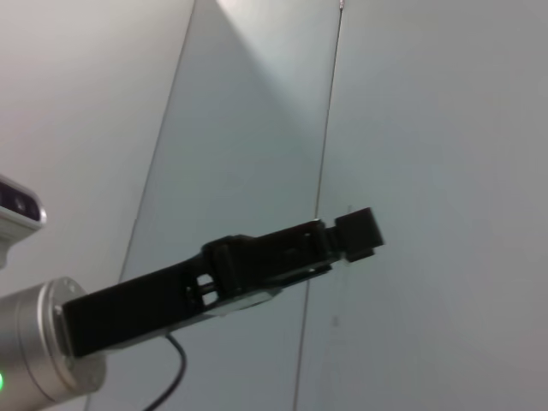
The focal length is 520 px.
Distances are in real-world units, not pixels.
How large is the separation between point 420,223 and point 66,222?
0.536m

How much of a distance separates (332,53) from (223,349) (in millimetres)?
462

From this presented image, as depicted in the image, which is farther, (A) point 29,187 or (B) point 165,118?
(B) point 165,118

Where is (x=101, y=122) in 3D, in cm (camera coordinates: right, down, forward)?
(-30.0, -14.1, 87.8)

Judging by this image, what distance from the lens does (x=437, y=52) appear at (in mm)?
676

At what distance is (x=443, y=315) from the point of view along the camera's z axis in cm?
52.6

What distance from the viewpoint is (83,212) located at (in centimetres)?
83.2

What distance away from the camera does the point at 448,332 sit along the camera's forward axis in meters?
0.516

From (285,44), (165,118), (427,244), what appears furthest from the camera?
(165,118)

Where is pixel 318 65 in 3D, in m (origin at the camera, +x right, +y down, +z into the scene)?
(0.059, -0.218, 0.801)

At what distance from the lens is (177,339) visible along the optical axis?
737mm

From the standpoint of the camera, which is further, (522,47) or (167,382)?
(167,382)

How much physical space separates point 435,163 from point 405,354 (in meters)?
0.223

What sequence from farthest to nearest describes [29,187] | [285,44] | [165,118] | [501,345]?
[165,118] > [285,44] > [29,187] > [501,345]

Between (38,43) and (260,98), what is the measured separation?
347mm

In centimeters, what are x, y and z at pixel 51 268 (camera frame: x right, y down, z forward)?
(-34.0, 9.2, 77.9)

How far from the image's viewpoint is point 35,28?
79.5cm

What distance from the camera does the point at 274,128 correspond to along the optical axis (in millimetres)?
799

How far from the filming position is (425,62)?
0.681 meters

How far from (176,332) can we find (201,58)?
53.9cm

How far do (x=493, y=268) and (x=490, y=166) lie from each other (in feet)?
0.383

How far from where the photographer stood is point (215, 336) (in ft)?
2.282

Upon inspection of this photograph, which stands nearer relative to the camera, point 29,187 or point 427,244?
point 427,244
